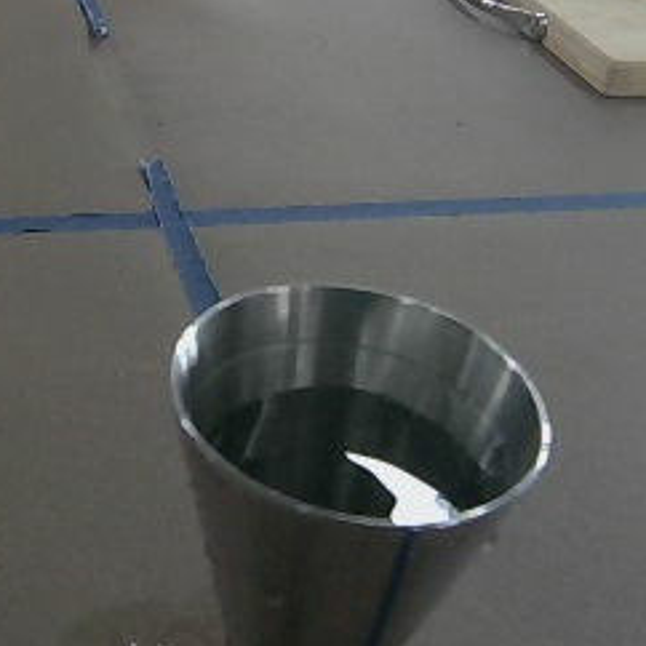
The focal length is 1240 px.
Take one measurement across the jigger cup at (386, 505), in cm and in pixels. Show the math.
True size ≈ 4.1 cm
Opposite edges: (205, 540), (538, 477)
Apparent size = sqrt((538 - 205)^2 + (540 - 477)^2) = 339 px
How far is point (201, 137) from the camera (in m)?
0.47
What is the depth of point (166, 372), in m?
0.34
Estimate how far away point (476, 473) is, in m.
0.16
